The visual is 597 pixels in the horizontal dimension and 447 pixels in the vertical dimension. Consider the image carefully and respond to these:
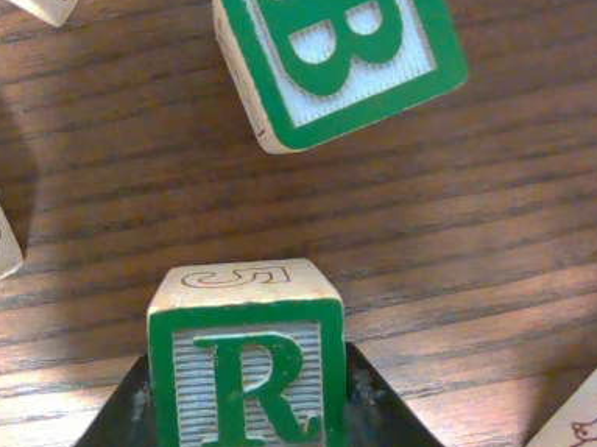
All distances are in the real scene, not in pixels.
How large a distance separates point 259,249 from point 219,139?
24mm

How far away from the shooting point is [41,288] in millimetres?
100

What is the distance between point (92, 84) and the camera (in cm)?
9.7

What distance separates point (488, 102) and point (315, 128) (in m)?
0.052

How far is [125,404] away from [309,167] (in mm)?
58

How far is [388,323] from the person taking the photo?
0.112 metres

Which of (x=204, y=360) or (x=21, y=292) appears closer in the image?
(x=204, y=360)

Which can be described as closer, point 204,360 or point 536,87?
point 204,360

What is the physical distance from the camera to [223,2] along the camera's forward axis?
70 millimetres

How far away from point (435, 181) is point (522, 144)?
20mm

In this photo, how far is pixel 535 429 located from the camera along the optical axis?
0.120 m

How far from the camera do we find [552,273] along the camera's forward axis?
0.116 m

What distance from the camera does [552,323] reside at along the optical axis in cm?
11.7

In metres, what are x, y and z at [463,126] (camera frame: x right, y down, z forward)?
(0.034, -0.020, 0.109)

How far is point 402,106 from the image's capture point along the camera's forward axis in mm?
76

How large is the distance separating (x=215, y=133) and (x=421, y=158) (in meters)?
0.043

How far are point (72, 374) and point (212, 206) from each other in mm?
47

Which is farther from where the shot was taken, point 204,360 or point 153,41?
point 153,41

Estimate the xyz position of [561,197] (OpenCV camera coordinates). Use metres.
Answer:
(0.056, -0.006, 0.114)

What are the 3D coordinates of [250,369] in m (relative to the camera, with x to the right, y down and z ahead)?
(-0.007, 0.022, 0.076)

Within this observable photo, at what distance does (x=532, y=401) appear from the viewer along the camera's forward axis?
11.9 centimetres
